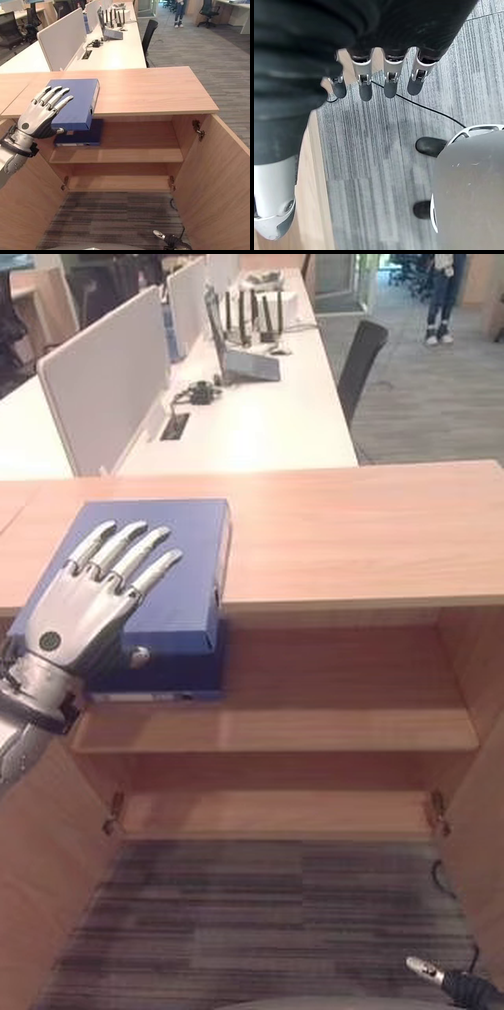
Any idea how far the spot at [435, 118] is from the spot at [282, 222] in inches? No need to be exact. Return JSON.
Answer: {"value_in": 23}
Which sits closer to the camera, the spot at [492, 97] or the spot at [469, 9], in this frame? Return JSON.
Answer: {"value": "spot at [469, 9]"}
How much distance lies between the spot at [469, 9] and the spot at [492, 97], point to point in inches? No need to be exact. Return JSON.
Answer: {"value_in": 24}
